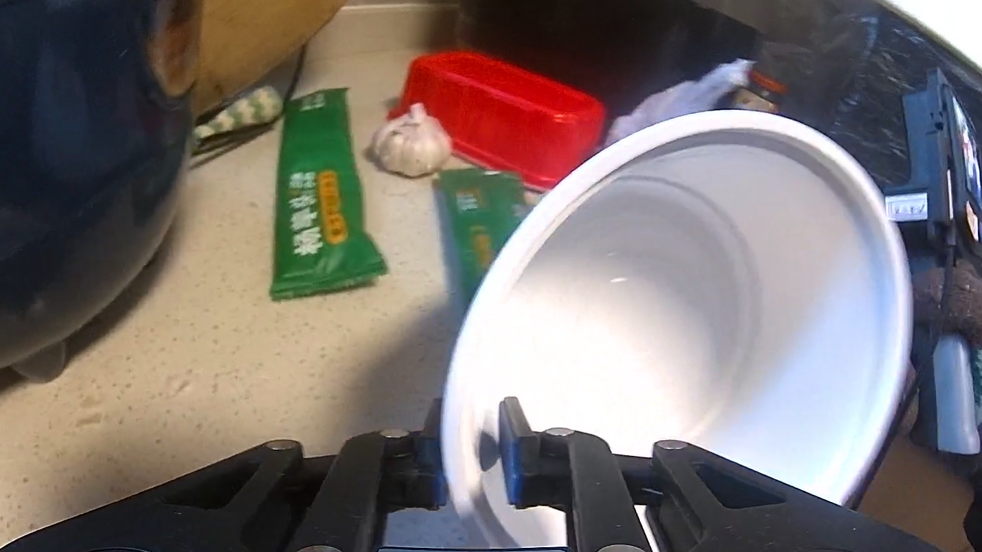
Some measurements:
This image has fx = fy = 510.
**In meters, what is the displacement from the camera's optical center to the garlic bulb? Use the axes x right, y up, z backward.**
-0.040, 0.093, -0.330

